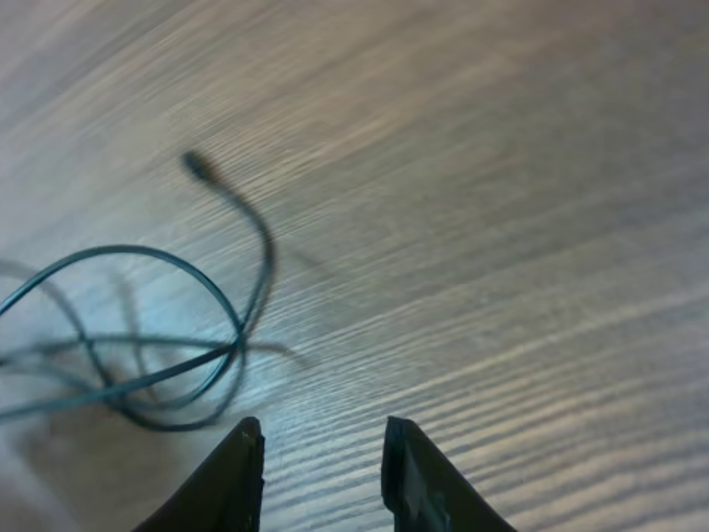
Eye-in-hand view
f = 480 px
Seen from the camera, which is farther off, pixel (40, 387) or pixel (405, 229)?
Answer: pixel (40, 387)
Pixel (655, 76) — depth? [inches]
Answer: 8.1
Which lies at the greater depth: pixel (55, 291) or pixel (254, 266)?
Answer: pixel (55, 291)
